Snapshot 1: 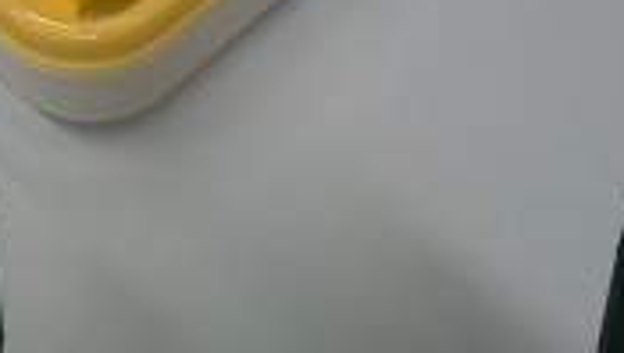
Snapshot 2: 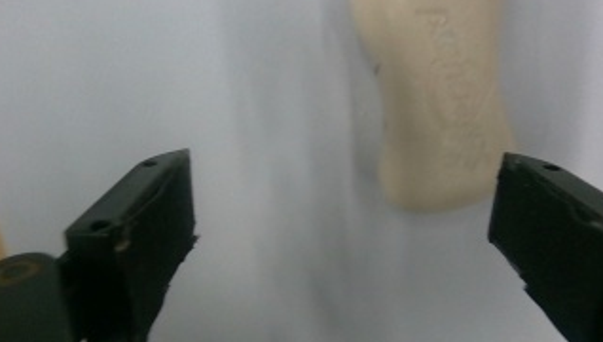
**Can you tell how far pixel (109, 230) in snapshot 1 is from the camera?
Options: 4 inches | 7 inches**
7 inches

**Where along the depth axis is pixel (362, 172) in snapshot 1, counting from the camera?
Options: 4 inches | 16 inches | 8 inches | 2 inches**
8 inches

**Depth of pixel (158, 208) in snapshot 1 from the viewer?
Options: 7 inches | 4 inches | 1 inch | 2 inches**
7 inches

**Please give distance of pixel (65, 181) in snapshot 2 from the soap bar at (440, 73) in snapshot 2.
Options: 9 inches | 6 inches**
6 inches

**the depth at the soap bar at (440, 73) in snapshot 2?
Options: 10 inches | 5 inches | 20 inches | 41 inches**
5 inches

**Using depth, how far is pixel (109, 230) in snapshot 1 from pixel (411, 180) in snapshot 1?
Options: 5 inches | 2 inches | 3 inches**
3 inches

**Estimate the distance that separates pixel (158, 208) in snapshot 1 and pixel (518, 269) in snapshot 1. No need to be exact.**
3 inches.

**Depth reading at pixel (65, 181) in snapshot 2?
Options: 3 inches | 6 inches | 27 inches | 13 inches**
6 inches

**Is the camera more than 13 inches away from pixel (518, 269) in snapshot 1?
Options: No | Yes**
No

